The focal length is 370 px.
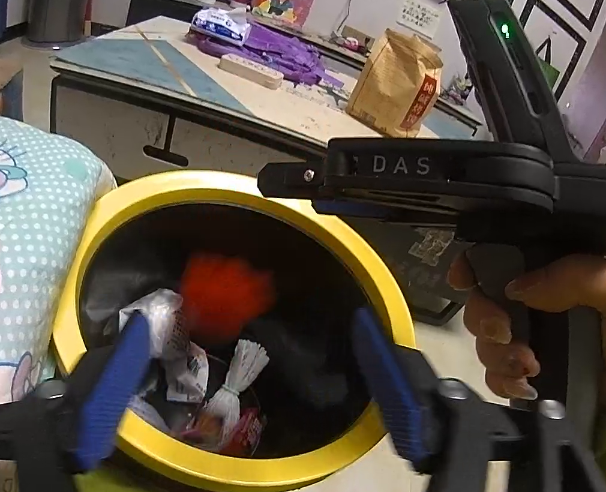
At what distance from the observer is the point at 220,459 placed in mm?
162

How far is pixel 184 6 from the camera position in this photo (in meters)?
1.454

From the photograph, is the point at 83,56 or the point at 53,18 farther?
the point at 53,18

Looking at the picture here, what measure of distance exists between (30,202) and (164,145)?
2.034 feet

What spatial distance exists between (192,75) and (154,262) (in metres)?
0.565

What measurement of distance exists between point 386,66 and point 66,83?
724 millimetres

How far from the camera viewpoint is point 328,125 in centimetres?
78.0

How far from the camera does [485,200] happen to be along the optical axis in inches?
4.38

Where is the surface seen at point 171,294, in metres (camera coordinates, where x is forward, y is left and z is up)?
(0.362, 0.133, -0.051)

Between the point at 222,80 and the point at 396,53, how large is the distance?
41.3 centimetres

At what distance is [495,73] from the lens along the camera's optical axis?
12.1cm

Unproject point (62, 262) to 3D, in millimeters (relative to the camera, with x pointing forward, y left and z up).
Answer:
(158, 120, -10)

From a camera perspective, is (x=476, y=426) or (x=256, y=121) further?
(x=256, y=121)

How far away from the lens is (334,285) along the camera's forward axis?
1.166ft

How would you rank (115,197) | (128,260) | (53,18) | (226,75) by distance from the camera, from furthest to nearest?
(53,18), (226,75), (128,260), (115,197)

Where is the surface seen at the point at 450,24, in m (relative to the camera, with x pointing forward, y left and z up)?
(1.806, -0.937, 1.291)

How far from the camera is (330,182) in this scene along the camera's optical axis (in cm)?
13.4

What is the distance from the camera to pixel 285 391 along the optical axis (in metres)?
0.414

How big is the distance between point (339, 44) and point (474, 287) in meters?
1.969

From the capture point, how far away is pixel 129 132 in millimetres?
702

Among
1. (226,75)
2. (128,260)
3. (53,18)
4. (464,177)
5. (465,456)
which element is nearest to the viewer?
(465,456)

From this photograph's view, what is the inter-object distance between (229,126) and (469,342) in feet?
3.280

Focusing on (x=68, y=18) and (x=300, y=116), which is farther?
(x=68, y=18)
